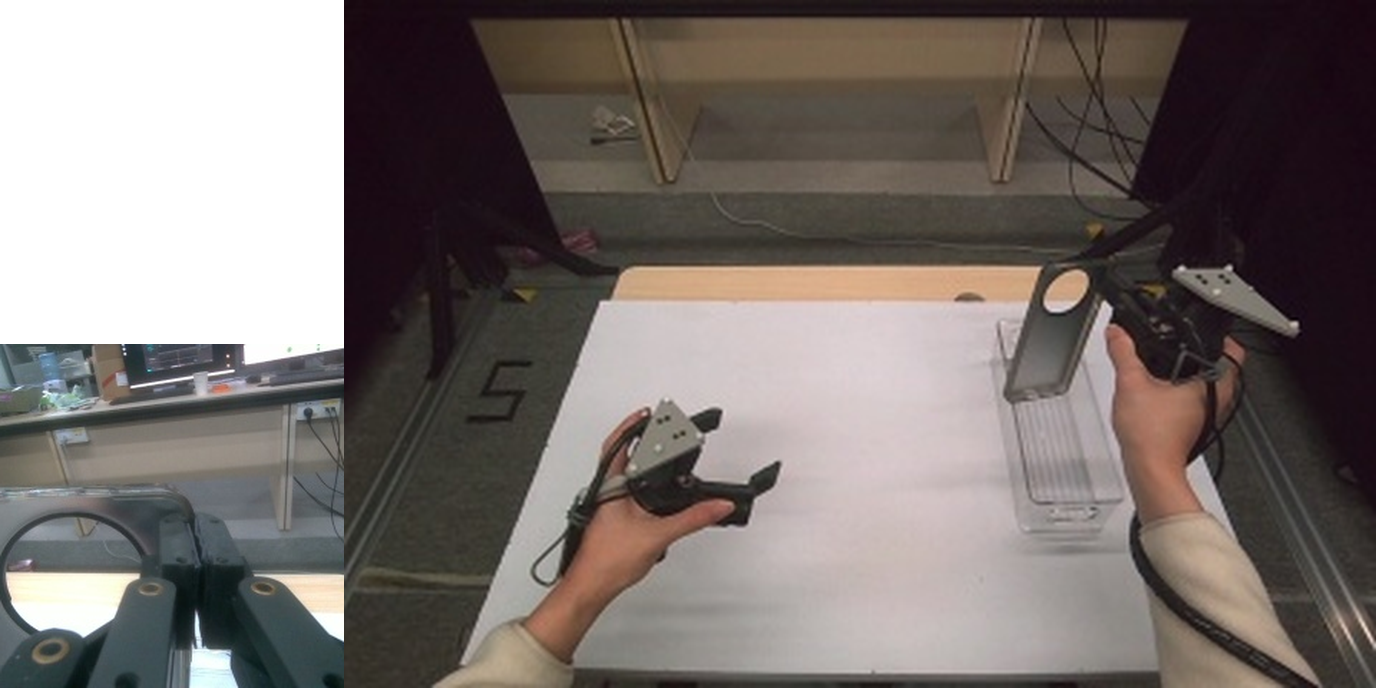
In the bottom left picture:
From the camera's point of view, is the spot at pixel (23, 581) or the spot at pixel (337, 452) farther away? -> spot at pixel (337, 452)
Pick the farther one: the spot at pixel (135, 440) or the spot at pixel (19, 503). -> spot at pixel (135, 440)
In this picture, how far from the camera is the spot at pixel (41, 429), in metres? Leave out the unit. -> 1.53
